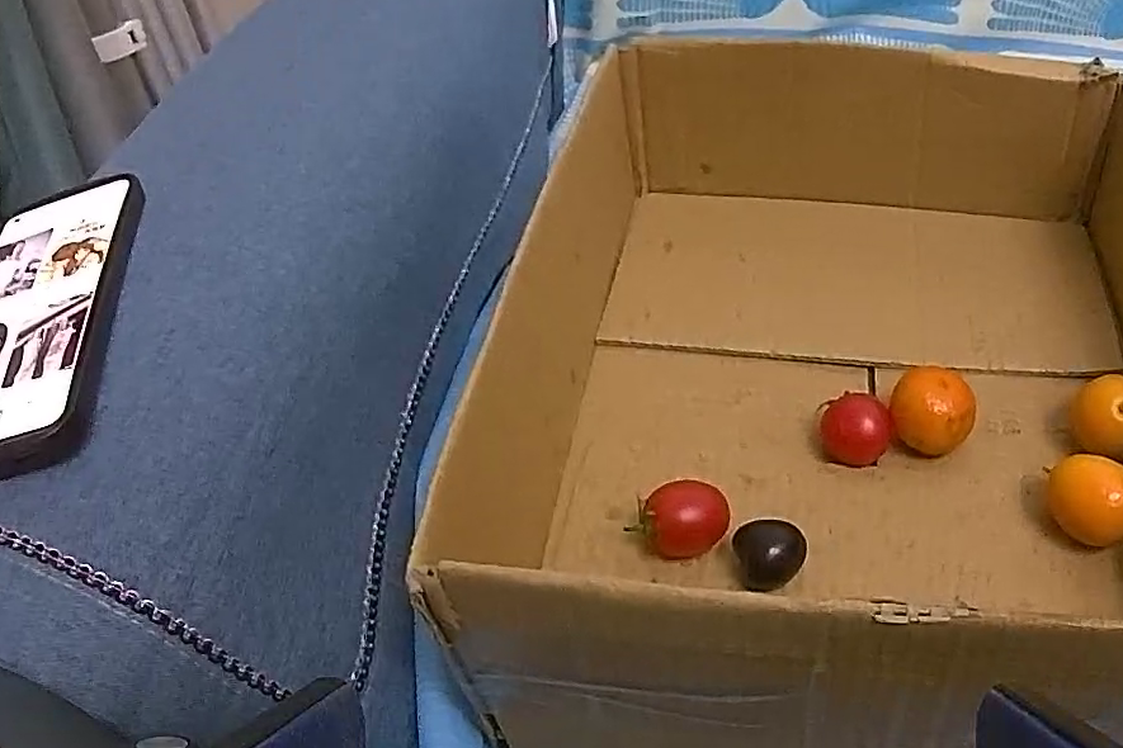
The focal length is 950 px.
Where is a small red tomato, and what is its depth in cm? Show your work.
Position in the image: (685, 515)
Edge pixels: (646, 537), (725, 497)
Apparent size = √((725 - 646)² + (537 - 497)²) = 89 px
Real size ≈ 3.4 cm
Distance = focal length × real size / apparent size = 950 × 3.4 / 89 = 36.3 cm
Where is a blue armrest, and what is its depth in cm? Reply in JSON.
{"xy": [339, 178], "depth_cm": 40.4}
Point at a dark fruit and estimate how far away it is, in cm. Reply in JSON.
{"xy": [769, 550], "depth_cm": 35.8}
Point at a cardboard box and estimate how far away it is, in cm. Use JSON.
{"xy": [763, 223], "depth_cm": 51.9}
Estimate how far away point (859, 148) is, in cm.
50.0
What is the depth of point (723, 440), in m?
0.42
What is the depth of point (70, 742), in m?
0.27
